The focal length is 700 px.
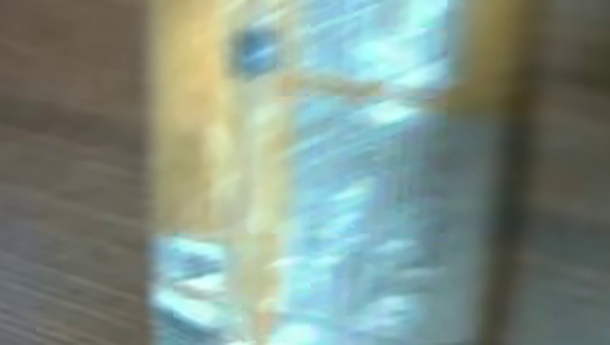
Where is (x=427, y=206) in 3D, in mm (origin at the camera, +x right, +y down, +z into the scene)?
(23, 7, 131)

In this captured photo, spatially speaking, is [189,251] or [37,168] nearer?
[189,251]

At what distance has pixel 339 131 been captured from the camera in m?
0.132

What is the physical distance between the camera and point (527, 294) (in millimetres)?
152

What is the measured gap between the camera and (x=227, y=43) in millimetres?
140

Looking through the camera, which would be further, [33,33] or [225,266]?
[33,33]

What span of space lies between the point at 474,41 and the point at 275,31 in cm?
3.7

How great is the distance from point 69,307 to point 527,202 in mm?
146

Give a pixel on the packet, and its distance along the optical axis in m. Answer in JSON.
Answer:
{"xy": [332, 189], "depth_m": 0.135}

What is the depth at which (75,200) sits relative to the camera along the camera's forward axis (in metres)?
0.217

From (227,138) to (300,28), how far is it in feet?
0.091

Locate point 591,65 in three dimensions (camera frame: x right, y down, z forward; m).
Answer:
(0.060, -0.023, 0.137)

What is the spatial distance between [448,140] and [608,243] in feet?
0.150

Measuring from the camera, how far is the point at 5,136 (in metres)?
0.226

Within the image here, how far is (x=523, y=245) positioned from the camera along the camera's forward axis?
0.495ft

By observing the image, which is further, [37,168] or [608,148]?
[37,168]

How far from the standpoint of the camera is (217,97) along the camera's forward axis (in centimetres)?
14.4

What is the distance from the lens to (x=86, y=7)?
0.665 feet
